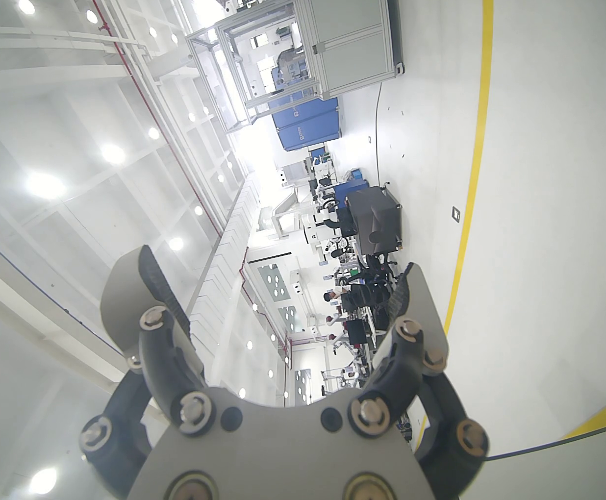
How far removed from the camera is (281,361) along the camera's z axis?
24.362ft

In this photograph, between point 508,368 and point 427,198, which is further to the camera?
point 427,198

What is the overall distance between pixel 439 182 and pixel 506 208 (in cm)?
75.0

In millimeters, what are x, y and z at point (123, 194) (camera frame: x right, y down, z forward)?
(-3216, -993, 3907)

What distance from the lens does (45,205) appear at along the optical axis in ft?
8.140

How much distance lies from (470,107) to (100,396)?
5209 mm

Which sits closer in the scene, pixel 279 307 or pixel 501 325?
pixel 501 325

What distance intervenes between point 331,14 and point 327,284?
5.948 metres

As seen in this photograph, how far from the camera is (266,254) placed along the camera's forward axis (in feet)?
22.618

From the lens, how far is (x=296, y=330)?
7807mm

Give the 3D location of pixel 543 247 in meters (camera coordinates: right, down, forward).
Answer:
(1.069, -0.012, 1.040)

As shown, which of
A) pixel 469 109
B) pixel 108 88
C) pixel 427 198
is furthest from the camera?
pixel 108 88

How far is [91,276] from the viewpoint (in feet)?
10.923

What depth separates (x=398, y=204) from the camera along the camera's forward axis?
3.078 metres

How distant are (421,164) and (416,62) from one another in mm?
781

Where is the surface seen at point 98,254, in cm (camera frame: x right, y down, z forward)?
(-329.5, 7.3, 345.2)

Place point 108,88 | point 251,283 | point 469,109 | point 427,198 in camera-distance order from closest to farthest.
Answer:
point 469,109, point 427,198, point 108,88, point 251,283

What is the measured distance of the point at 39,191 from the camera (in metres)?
2.391

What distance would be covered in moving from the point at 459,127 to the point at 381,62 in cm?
95.9

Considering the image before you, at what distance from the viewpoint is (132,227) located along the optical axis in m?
4.044

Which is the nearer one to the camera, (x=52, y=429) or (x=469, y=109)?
(x=469, y=109)

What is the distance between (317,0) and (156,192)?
4.482 metres

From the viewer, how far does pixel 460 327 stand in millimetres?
2008
